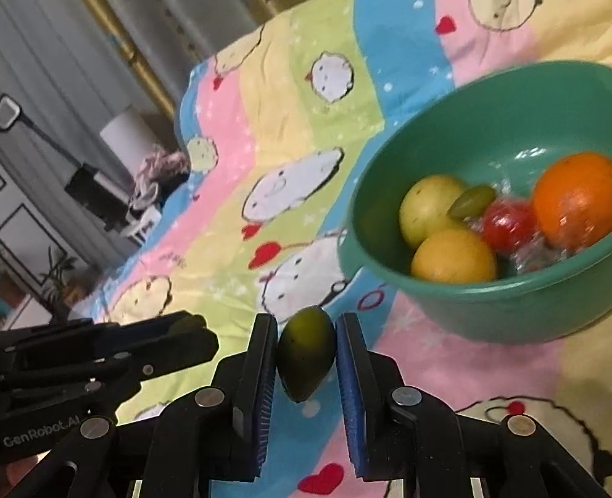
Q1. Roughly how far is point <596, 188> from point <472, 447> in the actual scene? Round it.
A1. 17 cm

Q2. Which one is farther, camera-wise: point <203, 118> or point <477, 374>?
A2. Point <203, 118>

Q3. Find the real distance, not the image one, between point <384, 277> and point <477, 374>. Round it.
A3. 8 cm

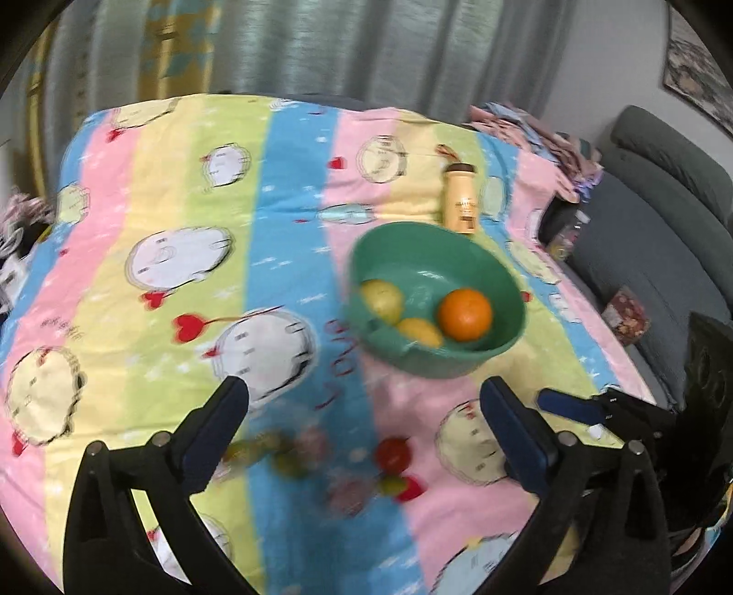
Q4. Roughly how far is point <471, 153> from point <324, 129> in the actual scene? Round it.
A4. 32 cm

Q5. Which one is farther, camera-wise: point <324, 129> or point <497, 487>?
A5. Point <324, 129>

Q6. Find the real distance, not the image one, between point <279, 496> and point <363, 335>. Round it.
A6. 16 cm

